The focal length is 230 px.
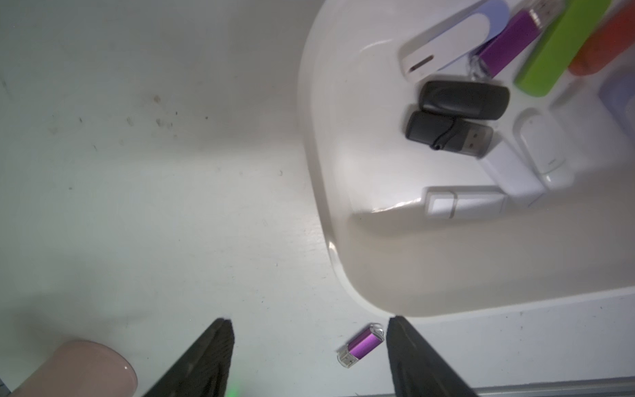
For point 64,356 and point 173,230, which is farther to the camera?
point 64,356

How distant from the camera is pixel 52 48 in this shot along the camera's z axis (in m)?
0.147

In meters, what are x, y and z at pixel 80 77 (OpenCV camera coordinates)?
(-0.163, -0.078, 0.153)

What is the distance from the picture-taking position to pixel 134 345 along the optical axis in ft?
0.764

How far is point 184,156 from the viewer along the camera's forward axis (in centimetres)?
16.9

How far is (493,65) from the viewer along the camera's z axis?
0.467ft

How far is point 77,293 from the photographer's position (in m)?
0.212

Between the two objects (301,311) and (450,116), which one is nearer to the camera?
(450,116)

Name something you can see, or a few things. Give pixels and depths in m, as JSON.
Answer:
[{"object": "white-and-blue swivel drive", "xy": [455, 35], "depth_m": 0.142}]

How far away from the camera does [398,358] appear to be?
0.281 ft

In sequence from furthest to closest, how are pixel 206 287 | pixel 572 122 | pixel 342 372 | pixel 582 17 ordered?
pixel 342 372 → pixel 206 287 → pixel 572 122 → pixel 582 17

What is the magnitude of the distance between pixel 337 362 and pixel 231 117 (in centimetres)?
23.8

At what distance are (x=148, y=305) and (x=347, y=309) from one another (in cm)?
18.9

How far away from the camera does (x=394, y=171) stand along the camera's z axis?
0.171 metres

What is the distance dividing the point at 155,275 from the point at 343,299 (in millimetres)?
171

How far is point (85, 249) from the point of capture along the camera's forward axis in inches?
7.75

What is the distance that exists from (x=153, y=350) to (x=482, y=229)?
330 mm

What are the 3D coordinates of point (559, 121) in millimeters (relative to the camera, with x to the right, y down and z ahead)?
(162, -48, 157)
